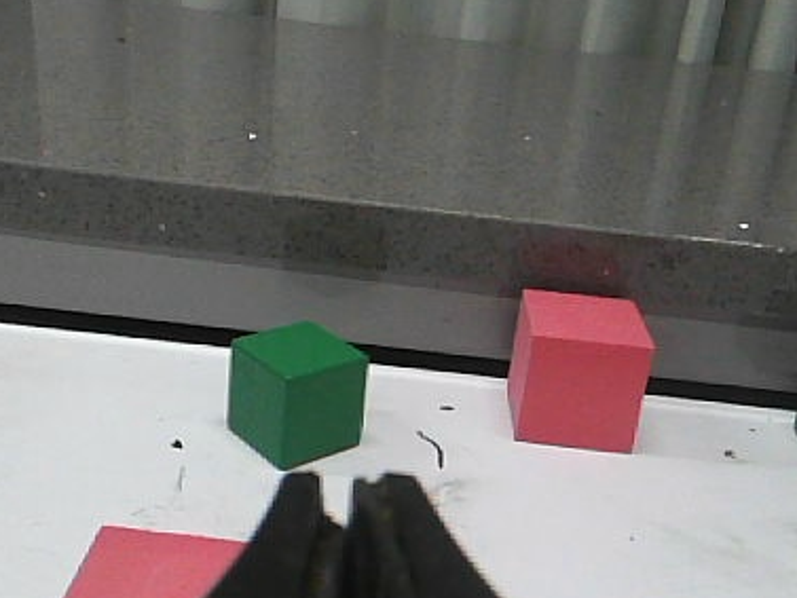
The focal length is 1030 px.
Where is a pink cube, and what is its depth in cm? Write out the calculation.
Pixel: (582, 347)
Endpoints: (572, 444), (589, 297)
Size in the image = √((589 − 572)² + (444 − 297)²) = 148 px
Real size ≈ 7.8 cm
Distance = focal length × real size ÷ size in the image = 1030 × 7.8 ÷ 148 = 54.3 cm
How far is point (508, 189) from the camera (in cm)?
60.6
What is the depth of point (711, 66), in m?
1.088
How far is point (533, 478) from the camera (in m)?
0.494
